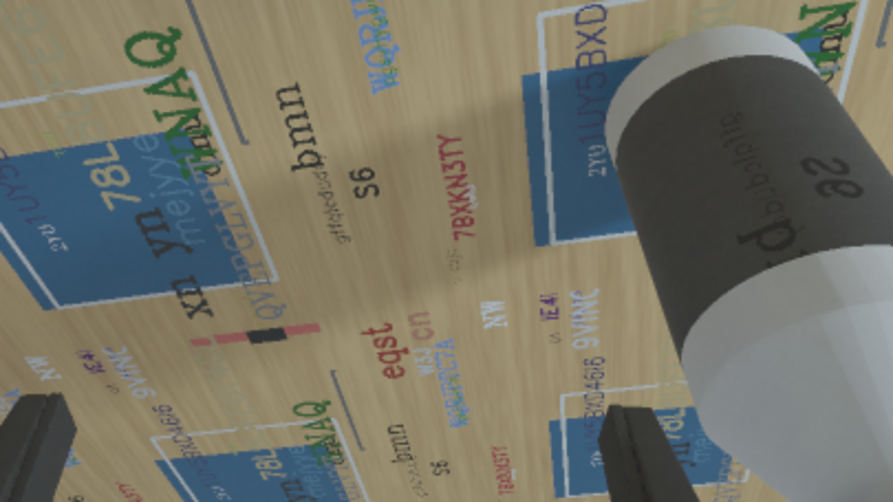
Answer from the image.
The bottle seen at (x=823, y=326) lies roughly 9.8 centimeters from the fingertips.
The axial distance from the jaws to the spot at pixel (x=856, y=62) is 13.6 centimeters.
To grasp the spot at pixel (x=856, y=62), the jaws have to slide right.
